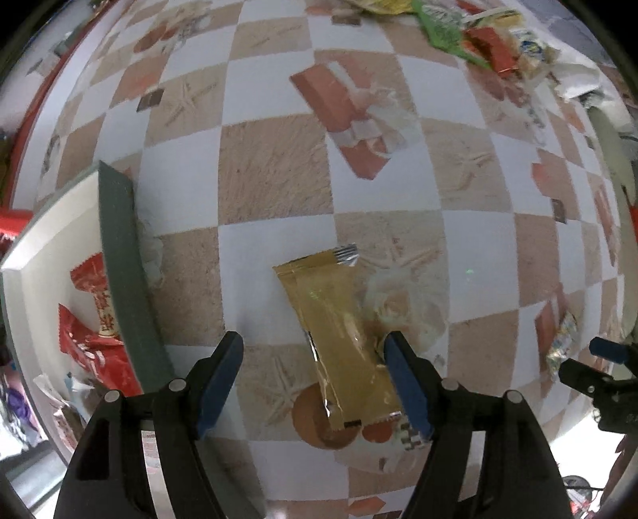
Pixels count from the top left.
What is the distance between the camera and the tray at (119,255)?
The tray at (119,255) sits about 4.1 in away.
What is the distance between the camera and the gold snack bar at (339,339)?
The gold snack bar at (339,339) sits about 4.5 in away.
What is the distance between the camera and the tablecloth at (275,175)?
The tablecloth at (275,175) sits about 4.9 in away.
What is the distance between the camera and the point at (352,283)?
The point at (352,283) sits about 4.6 in away.
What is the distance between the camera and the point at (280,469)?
The point at (280,469) sits about 4.9 in away.
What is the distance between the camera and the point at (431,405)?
The point at (431,405) sits about 2.5 in away.
